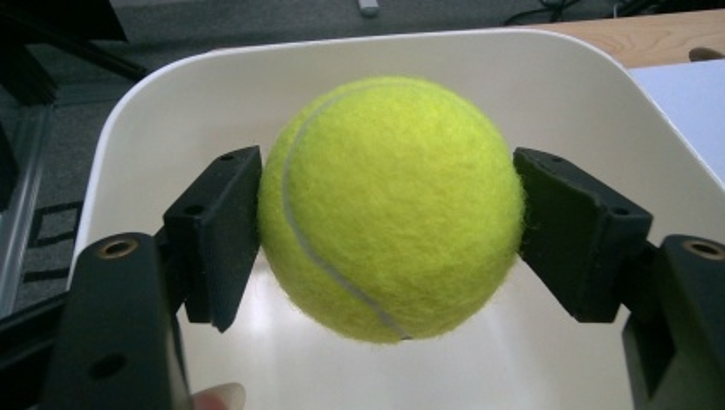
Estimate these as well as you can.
Work out how far the tennis ball near (390,207) is from the camera's viewpoint. Answer in m.
=> 0.082
If I drew a straight line from the tennis ball near (390,207) to the spot at (62,17), how long would it be? Answer in m.
=> 1.352
Does the spot at (515,115) appear deeper in the image than the spot at (513,378)? Reply YES or NO.
=> NO
Which is closest to the camera between the spot at (349,304) and the spot at (633,113)?
=> spot at (349,304)
Let me know the depth of the spot at (62,17). Answer in m.
=> 1.016
Quick one: depth of the spot at (318,298)? Answer in m.
=> 0.090
What depth does the camera see the spot at (452,46) at? Answer in m.
=> 0.142
